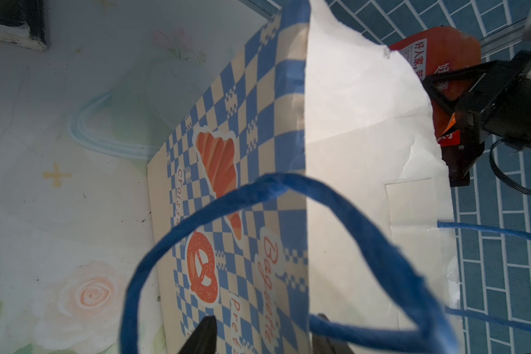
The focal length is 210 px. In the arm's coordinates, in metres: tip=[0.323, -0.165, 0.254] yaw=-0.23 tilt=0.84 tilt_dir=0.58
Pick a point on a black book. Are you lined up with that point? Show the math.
Black book: at (16, 14)
Going straight down, the gripper lands at: (264, 318)
Error right in the image ~ -0.137 m
Error up in the image ~ 0.232 m
Image right, in the arm's axes = (cos(yaw), sin(yaw)) = (cos(-0.23), sin(-0.23)) = (0.974, -0.228)
Image up, in the arm's axes = (-sin(yaw), cos(yaw)) = (0.228, 0.974)
Move = error right * image right + error up * image up = -0.137 * (0.974, -0.228) + 0.232 * (0.228, 0.974) = (-0.081, 0.257) m
Target = tip + move = (0.323, -0.165) + (-0.081, 0.257) = (0.242, 0.092) m
Length of the move = sqrt((-0.081)**2 + 0.257**2) = 0.269 m
Lined up (within 0.02 m)? 0.269 >= 0.02, so no
